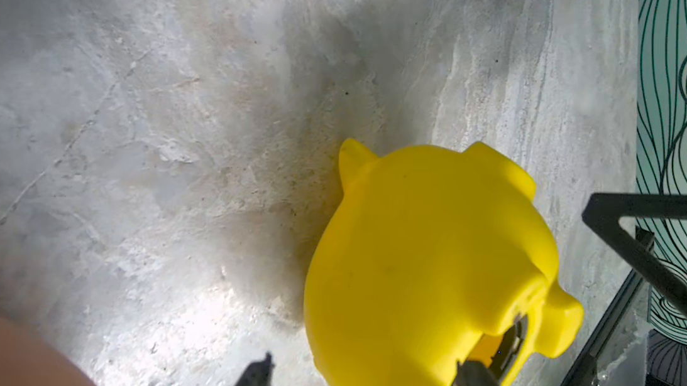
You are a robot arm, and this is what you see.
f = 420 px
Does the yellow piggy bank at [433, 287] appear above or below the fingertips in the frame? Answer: above
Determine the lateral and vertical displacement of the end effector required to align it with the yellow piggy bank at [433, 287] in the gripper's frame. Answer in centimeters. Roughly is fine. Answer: right: 2 centimetres, then down: 2 centimetres
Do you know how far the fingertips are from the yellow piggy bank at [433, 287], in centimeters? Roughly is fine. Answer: ~6 centimetres
